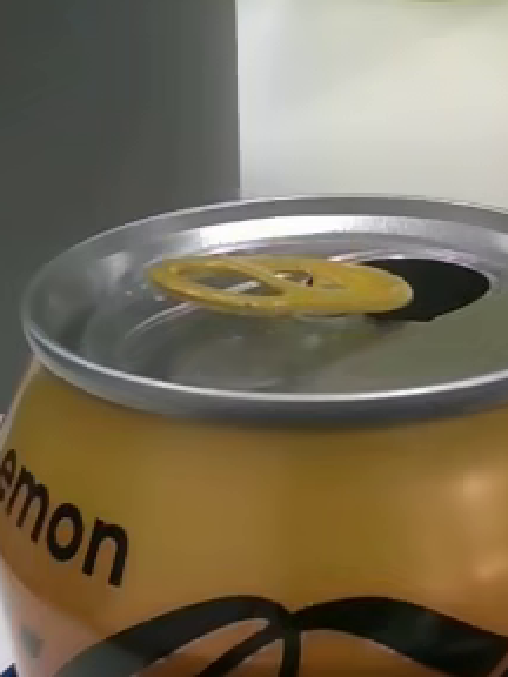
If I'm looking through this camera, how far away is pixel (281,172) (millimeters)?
376 millimeters
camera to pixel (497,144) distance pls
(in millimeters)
379 millimeters
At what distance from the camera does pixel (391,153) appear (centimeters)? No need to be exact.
38 centimeters
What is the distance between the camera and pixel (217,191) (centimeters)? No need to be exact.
29 centimeters
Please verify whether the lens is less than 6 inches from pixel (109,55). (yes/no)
no
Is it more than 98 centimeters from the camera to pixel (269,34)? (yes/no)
no
